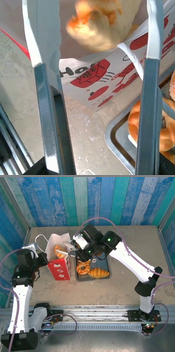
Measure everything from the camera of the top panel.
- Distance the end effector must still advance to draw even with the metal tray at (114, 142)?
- Roughly 21.9 cm ahead of the tips.
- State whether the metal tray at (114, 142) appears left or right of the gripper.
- For the metal tray at (114, 142), it's right.
